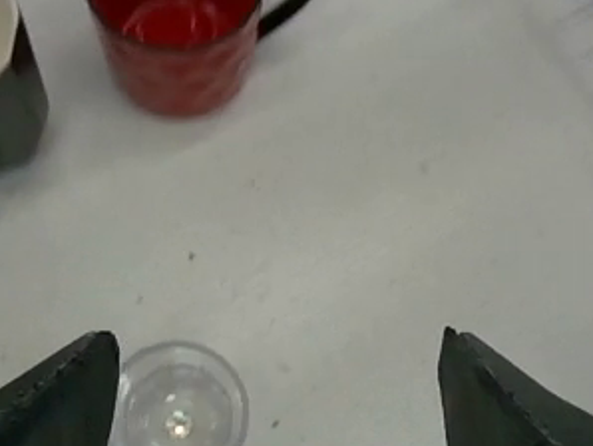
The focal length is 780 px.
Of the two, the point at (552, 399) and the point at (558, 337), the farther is the point at (558, 337).
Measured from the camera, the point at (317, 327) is 0.424 m away.
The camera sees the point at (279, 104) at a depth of 0.462 m.
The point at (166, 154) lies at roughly 0.445 m from the camera.
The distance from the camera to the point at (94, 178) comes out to 0.436 m.
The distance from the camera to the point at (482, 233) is 0.451 m.
